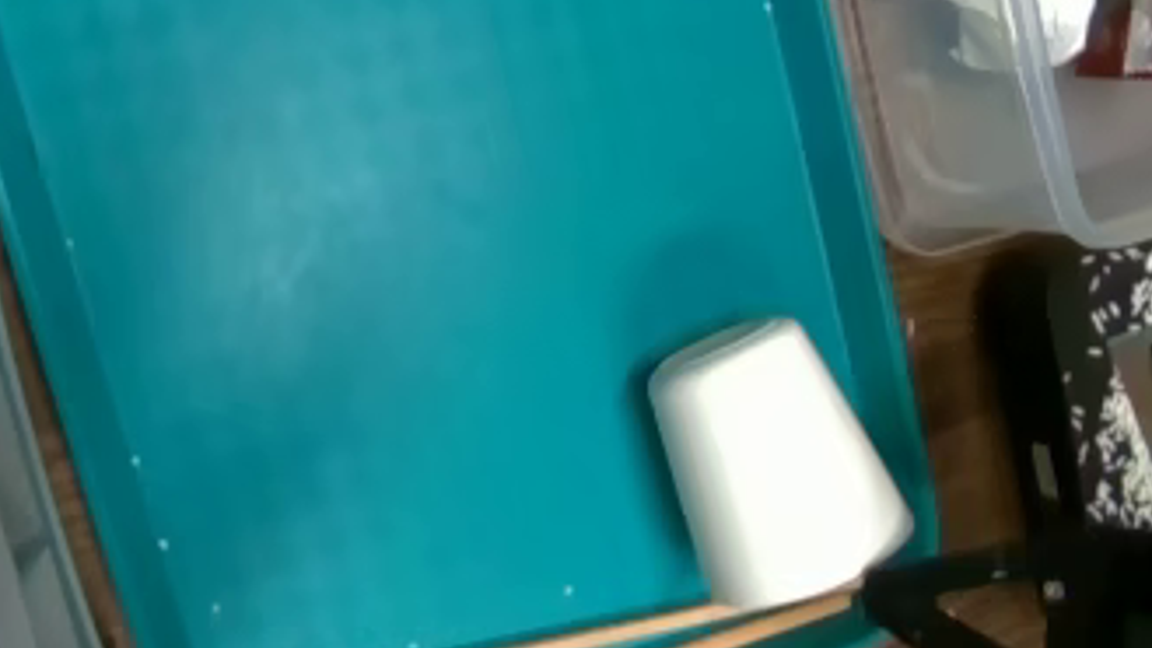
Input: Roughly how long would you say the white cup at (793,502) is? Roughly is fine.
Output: About 95 mm, I think.
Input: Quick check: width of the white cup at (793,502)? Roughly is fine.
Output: I'd estimate 66 mm.
